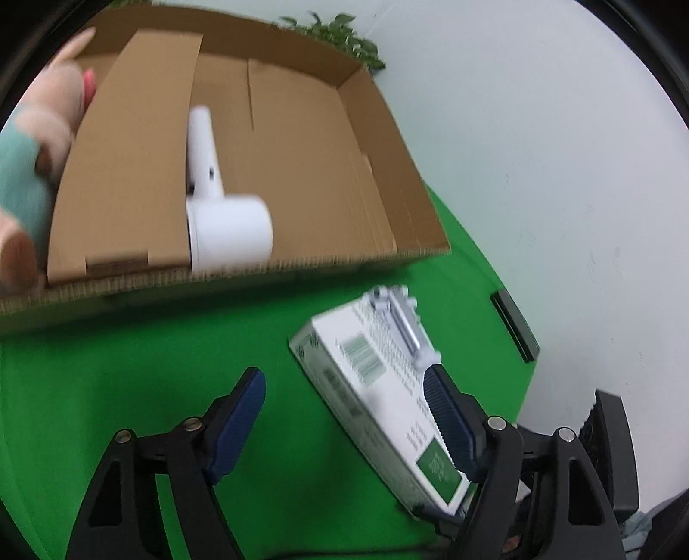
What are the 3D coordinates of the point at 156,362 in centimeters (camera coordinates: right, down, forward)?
(-11.5, 4.0, 12.9)

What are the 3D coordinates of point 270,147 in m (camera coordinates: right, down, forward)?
(-0.076, -0.155, 0.235)

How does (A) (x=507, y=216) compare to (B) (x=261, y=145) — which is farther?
(A) (x=507, y=216)

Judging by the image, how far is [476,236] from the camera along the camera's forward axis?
0.677 m

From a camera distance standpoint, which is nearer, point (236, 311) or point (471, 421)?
point (471, 421)

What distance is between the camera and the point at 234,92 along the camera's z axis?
0.721ft

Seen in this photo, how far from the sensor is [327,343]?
0.166m

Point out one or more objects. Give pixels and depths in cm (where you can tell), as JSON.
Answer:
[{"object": "white hair dryer", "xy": [219, 207], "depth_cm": 13.7}, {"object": "plush toy", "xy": [38, 142]}, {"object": "cardboard box", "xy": [258, 151], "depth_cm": 22.4}]

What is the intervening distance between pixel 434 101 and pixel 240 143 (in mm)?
763

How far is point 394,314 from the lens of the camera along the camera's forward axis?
9.95 inches

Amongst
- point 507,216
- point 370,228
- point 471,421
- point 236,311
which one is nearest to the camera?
point 471,421

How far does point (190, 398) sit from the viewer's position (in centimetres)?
13.2

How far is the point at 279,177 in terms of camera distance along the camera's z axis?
0.234 m

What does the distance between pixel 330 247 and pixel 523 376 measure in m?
0.416

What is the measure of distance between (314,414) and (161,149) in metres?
0.196

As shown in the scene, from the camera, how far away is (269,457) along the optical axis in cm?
13.9

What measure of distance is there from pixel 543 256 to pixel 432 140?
0.485m

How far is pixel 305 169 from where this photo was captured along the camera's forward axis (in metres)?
0.259
